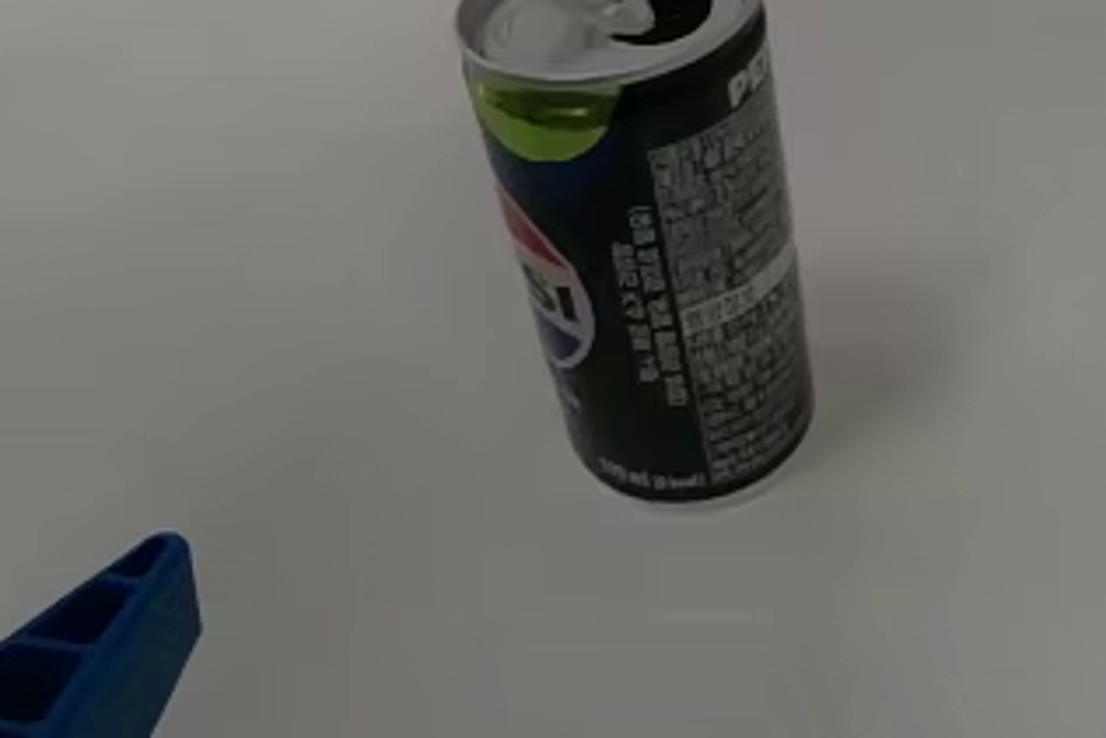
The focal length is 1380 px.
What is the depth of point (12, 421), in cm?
32.2
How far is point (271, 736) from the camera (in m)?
0.25
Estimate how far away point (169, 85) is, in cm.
44.0
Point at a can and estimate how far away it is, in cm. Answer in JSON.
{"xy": [631, 134], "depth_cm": 22.0}
